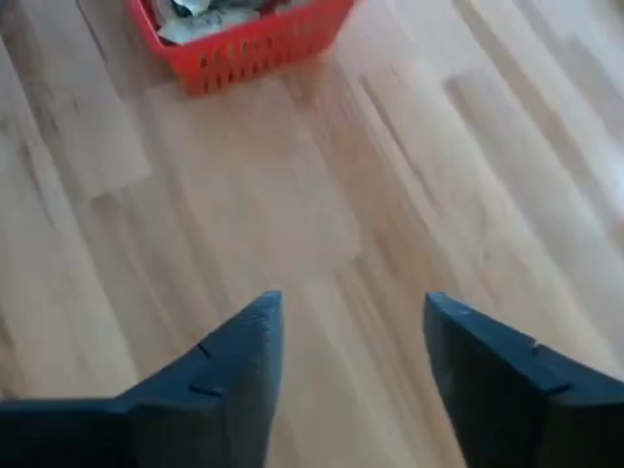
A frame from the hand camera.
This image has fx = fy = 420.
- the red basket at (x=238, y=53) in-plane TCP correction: 5 cm left / 7 cm up
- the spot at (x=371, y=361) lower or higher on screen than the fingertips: lower
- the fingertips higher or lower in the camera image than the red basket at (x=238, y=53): lower
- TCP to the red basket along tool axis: 14 cm
